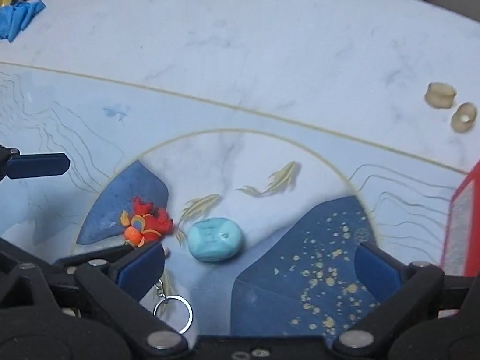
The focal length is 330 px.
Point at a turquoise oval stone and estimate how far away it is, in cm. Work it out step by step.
Pixel: (213, 239)
Endpoints: (187, 240), (241, 240)
Size in pixels = 241 - 187 = 54 px
Physical size ≈ 3.9 cm
Depth = focal length × physical size / size in pixels = 330 × 3.9 / 54 = 23.8 cm
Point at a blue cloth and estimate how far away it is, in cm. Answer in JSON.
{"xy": [9, 19], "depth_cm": 45.7}
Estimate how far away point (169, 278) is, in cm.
22.8
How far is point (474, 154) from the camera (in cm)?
26.6
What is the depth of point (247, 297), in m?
0.22
